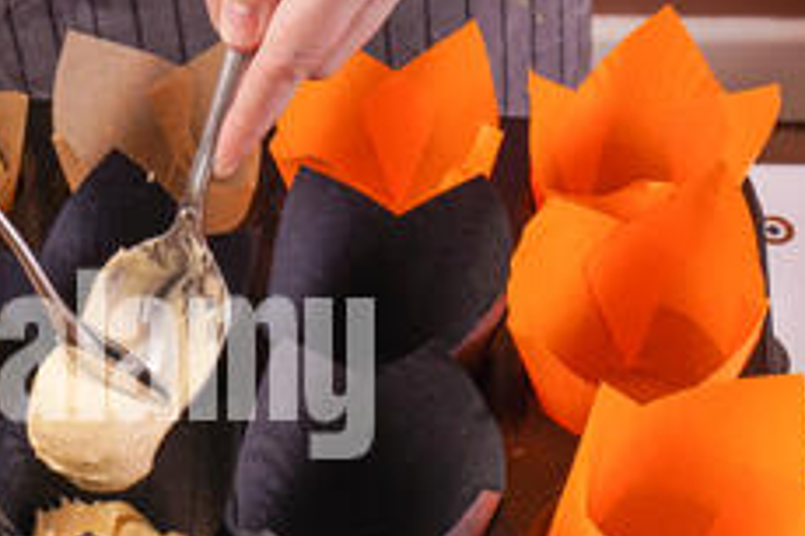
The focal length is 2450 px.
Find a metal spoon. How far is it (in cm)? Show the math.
Position in the image: (183, 250)
Edge pixels: (155, 383), (232, 50)
Size in pixels = sqrt((232 - 155)^2 + (383 - 50)^2) = 342 px
Actual size ≈ 11.9 cm
Depth = focal length * actual size / size in pixels = 2450 * 11.9 / 342 = 85.2 cm
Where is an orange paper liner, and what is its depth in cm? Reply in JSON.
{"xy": [687, 516], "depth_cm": 77.7}
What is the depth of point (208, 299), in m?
0.853
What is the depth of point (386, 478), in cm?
80.0
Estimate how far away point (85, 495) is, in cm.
81.6
